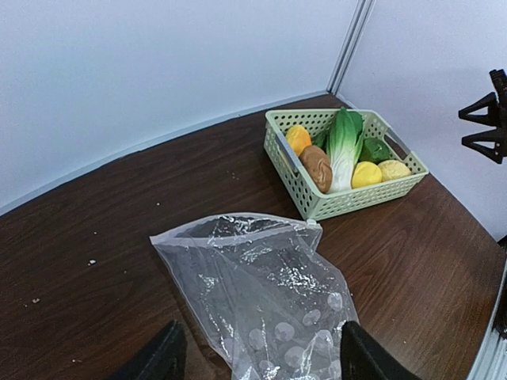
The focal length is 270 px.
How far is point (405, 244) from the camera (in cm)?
44.4
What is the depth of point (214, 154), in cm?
49.5
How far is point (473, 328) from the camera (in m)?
0.347
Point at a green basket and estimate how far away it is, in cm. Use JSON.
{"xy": [318, 206], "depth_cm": 39.2}
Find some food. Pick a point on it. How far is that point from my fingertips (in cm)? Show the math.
Where the fingertips would meet: pixel (262, 336), depth ≈ 9.3 cm
Food: pixel (314, 158), depth ≈ 39.8 cm
Forward = object depth − fingertip depth = 39.8 − 9.3 = 30.5 cm
Right of the fingertips ≈ 8.1 cm
Down from the fingertips ≈ -11.3 cm
Straight-line distance = √(forward² + right² + down²) = √(30.5² + 8.1² + (-11.3)²) = 33.5 cm
